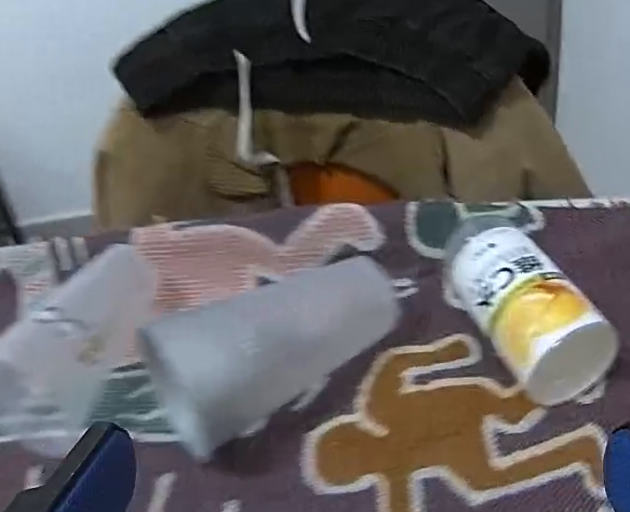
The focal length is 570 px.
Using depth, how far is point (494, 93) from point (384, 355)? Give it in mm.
approx. 288 millimetres

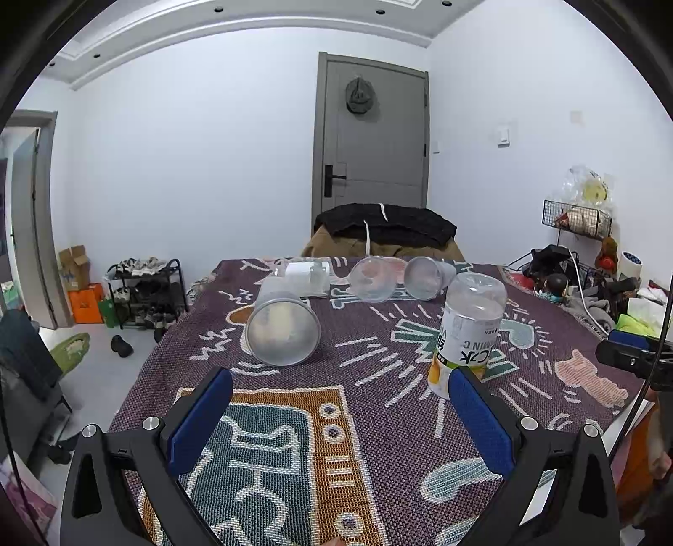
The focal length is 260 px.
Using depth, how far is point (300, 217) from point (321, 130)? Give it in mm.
approx. 656 millimetres

